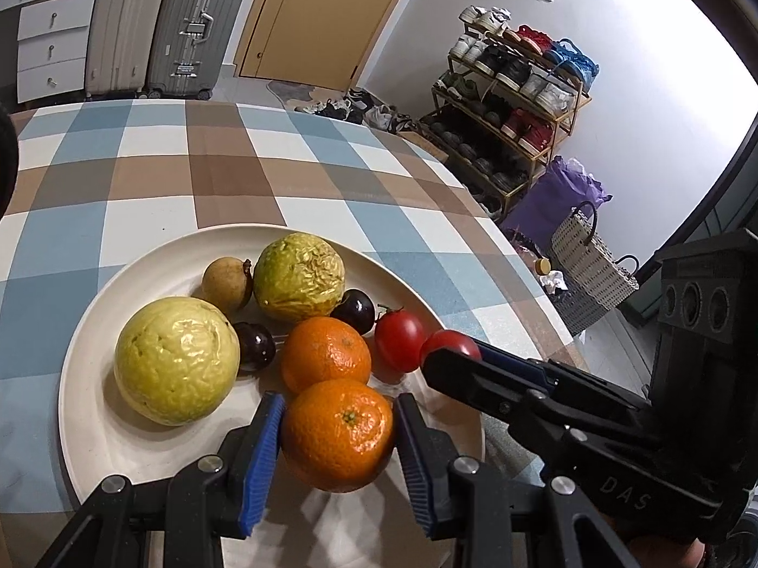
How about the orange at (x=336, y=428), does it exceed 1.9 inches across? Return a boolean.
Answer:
False
